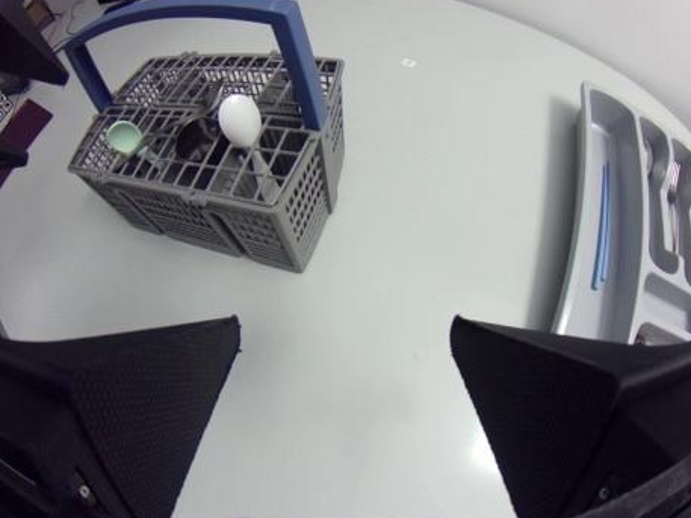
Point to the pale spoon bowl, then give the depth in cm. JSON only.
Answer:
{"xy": [239, 120], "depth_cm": 20.0}

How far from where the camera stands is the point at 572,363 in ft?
0.160

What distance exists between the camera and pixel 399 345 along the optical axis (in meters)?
0.277

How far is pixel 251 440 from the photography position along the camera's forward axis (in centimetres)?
25.2

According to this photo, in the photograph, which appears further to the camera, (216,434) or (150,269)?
(150,269)

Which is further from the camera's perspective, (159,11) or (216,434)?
(216,434)

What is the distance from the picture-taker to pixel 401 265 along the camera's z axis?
304 mm

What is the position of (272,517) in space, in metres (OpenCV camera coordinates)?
(-0.061, 0.219, 0.225)

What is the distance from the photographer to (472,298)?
0.288 meters

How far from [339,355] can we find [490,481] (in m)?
0.174

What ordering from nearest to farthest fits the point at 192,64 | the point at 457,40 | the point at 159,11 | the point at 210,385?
the point at 210,385 → the point at 159,11 → the point at 192,64 → the point at 457,40

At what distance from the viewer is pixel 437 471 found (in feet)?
0.770

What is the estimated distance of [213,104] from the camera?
0.225 m

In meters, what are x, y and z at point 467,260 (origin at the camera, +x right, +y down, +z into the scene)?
(0.112, 0.002, 0.301)

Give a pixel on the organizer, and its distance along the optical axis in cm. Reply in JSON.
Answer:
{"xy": [602, 310], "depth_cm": 27.1}

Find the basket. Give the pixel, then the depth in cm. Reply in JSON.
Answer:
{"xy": [206, 218], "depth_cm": 23.8}

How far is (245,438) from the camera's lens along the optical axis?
25.2cm

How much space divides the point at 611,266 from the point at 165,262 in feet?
1.523

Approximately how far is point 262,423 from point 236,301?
11.1 centimetres

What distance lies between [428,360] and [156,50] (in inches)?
25.77

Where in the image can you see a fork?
(673, 180)
